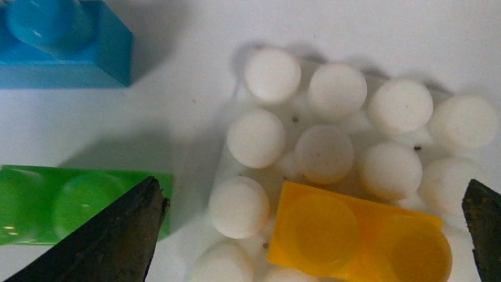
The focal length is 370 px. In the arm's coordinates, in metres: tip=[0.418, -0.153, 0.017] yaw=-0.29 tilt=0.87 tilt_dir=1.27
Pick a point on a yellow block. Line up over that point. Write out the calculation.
Yellow block: pixel (391, 248)
Where the gripper would land: (299, 204)
Error right in the image ≈ 0.031 m
Error up in the image ≈ -0.015 m
Image right, in the arm's axes = (cos(yaw), sin(yaw)) = (cos(-0.29), sin(-0.29)) = (0.958, -0.286)
Image up, in the arm's axes = (-sin(yaw), cos(yaw)) = (0.286, 0.958)
Move = error right * image right + error up * image up = 0.031 * (0.958, -0.286) + (-0.015) * (0.286, 0.958) = (0.025, -0.023) m
Goal = tip + move = (0.418, -0.153) + (0.025, -0.023) = (0.443, -0.176) m
Length of the move = sqrt(0.025^2 + (-0.023)^2) = 0.034 m
Lined up before the move (within 0.02 m)? 0.034 >= 0.02, so no
